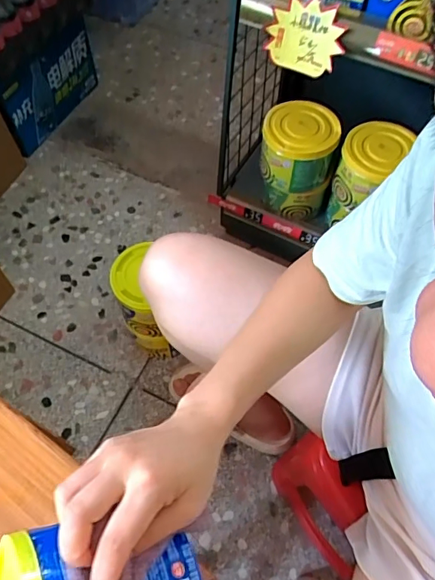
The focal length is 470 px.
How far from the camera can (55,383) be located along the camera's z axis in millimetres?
968

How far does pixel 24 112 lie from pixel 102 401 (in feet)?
2.50

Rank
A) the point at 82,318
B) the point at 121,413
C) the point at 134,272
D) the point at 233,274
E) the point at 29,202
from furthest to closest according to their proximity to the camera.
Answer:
the point at 29,202 > the point at 82,318 > the point at 121,413 > the point at 134,272 > the point at 233,274

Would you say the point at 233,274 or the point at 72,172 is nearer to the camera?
the point at 233,274

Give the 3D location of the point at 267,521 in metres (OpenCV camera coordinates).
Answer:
(0.089, 0.408, 0.840)

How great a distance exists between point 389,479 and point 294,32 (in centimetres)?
60.8

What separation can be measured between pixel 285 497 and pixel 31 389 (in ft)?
1.76

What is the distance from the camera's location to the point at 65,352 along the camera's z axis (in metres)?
1.00

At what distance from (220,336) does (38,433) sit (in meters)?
0.23

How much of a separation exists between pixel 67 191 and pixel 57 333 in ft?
1.32

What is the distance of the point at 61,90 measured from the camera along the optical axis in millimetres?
1296

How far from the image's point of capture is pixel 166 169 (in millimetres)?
1269

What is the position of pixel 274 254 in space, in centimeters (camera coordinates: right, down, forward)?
(13.6, -8.5, 112.6)

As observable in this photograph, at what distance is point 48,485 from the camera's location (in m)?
0.47

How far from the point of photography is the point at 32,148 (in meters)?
1.27

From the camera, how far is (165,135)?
1.35m

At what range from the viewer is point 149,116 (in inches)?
55.88

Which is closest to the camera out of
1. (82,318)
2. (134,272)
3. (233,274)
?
(233,274)

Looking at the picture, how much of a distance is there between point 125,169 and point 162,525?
1085 millimetres

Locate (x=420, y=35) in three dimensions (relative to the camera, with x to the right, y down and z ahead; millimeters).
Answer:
(270, -338, 629)

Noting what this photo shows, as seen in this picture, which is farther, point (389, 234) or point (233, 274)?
point (233, 274)

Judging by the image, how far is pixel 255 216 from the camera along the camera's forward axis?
1.00 metres

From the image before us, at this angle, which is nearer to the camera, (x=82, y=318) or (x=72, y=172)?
(x=82, y=318)
